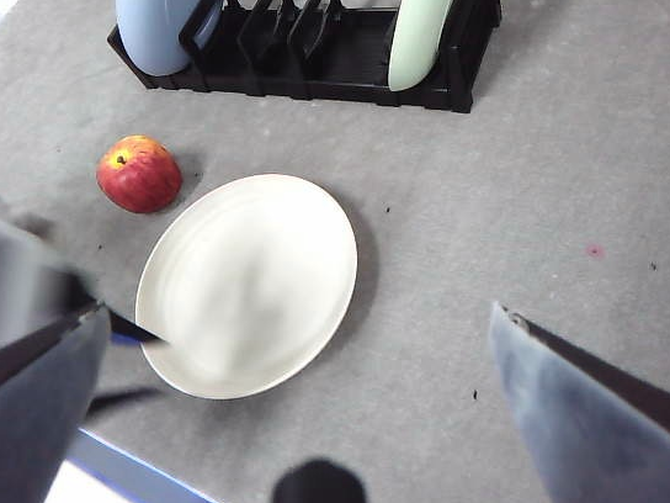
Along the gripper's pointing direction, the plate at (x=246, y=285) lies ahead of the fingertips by 31 centimetres.
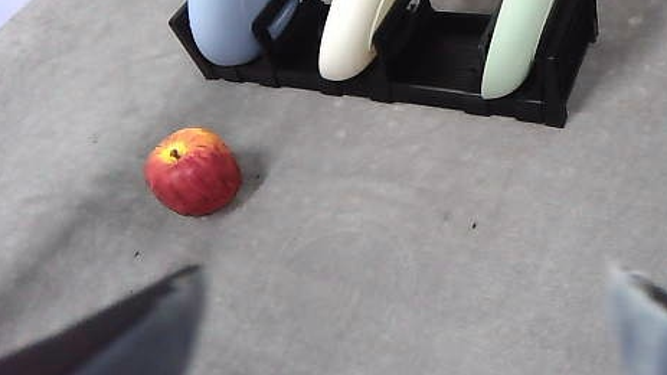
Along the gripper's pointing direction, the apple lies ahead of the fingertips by 38 centimetres.
